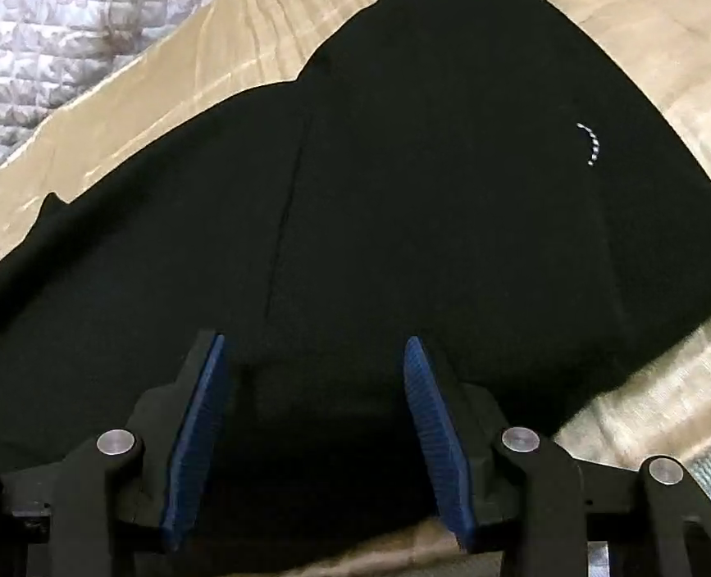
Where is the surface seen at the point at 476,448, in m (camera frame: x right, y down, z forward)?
(0.020, 0.027, 0.079)

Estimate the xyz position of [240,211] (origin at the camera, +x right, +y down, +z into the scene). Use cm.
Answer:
(-3.9, -2.6, 16.7)

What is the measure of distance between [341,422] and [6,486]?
0.268 feet

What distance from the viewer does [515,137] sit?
13.2 cm

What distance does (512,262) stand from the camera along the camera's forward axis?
4.73 inches

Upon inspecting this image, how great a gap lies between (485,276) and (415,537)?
71mm

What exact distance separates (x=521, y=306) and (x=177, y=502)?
85mm

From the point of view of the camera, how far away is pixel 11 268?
0.664 ft

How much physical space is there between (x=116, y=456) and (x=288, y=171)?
0.117m

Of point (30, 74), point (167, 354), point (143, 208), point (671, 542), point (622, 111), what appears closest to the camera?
point (671, 542)

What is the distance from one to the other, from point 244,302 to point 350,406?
0.155 feet

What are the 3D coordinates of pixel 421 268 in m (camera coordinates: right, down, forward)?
(0.017, -0.005, 0.133)

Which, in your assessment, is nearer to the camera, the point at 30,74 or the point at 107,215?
the point at 107,215

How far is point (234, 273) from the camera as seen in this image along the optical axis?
0.157 meters

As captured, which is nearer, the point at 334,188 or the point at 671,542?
the point at 671,542

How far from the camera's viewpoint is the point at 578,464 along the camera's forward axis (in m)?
0.077

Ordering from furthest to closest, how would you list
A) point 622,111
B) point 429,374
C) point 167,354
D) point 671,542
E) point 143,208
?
point 143,208
point 167,354
point 622,111
point 429,374
point 671,542

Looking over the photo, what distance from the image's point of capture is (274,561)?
0.132 metres

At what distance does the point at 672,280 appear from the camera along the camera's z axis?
104mm

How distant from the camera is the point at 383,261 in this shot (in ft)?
0.455

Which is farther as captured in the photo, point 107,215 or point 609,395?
point 107,215

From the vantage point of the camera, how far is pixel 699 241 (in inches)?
4.09

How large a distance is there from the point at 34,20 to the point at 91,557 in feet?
1.944
